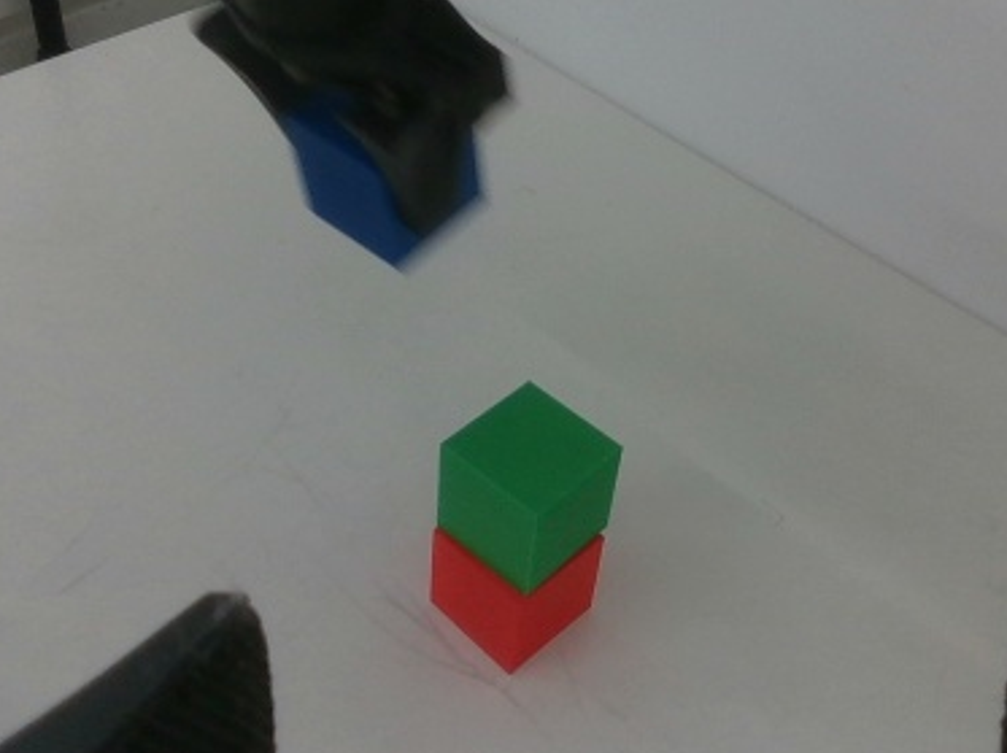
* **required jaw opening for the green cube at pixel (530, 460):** 68 mm
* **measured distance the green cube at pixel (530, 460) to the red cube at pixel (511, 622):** 78 mm
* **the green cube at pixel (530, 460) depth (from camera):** 460 mm
